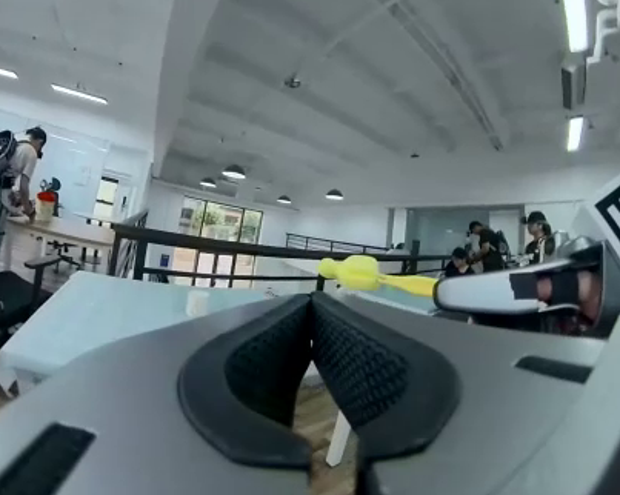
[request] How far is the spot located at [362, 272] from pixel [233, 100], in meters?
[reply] That's roughly 5.06 metres.
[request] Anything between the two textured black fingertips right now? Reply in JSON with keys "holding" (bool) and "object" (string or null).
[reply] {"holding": false, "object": null}
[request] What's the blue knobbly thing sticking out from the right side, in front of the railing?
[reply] It's yellow, not blue.
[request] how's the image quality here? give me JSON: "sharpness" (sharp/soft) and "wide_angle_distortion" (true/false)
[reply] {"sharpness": "soft", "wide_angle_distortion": true}
